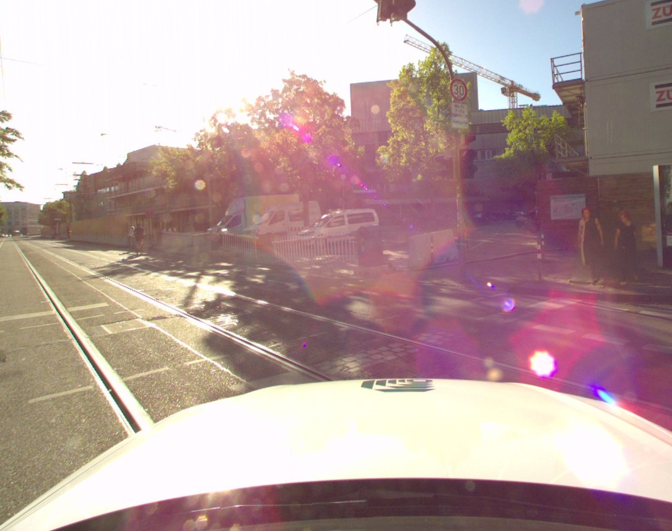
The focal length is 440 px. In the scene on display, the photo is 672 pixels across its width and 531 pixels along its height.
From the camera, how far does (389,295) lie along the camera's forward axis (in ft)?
29.2

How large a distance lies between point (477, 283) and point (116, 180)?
221 feet

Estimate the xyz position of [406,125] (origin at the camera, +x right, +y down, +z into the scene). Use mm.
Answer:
(6081, -11745, 35804)

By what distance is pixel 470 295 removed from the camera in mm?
8419

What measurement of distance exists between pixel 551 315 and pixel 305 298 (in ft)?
15.8

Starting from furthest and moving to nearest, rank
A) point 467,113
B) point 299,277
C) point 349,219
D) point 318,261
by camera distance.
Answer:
point 349,219
point 318,261
point 299,277
point 467,113

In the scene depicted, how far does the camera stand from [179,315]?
828 cm

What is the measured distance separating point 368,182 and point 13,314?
57.5m

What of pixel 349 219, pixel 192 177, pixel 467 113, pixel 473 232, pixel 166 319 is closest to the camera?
pixel 166 319

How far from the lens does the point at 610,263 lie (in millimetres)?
8955

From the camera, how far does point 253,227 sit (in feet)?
91.3

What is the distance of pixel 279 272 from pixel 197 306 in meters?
5.86

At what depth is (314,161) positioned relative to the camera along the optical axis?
22380 millimetres

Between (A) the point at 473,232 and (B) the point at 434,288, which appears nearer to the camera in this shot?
(B) the point at 434,288

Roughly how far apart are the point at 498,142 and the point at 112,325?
59.5 m

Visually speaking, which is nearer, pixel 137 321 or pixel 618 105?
pixel 137 321

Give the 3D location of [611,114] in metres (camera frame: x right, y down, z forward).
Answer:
(9.81, -5.25, 13.95)

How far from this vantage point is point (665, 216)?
9.03m

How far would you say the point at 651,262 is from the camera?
1016 cm

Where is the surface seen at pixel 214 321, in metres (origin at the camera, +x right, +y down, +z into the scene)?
(-1.93, 0.87, 7.67)

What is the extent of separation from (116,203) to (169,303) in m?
69.0

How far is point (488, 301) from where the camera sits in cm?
763

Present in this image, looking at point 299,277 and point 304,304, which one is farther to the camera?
point 299,277
